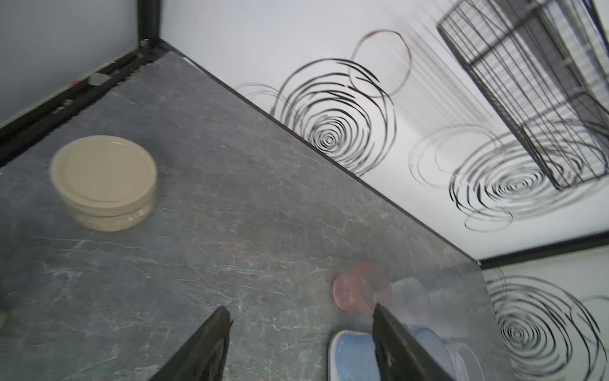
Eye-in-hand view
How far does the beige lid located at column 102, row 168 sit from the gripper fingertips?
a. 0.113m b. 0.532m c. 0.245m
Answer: c.
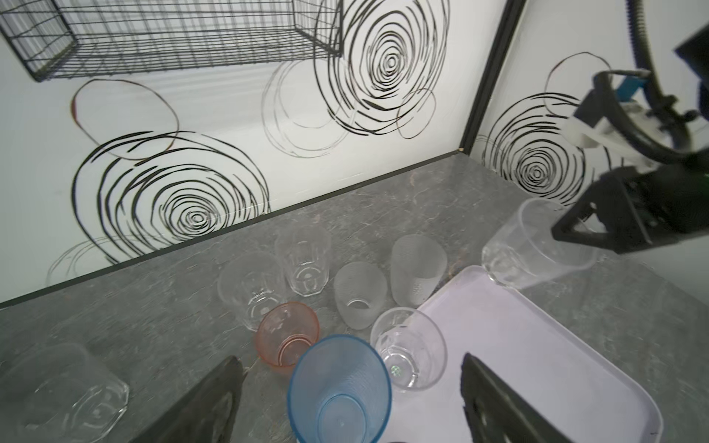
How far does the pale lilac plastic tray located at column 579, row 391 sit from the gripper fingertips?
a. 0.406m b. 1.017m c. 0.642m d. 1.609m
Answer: a.
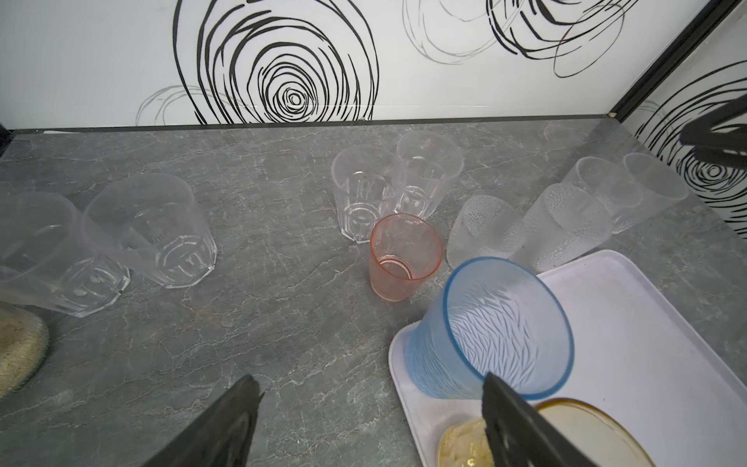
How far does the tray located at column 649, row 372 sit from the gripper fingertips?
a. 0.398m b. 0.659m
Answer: a.
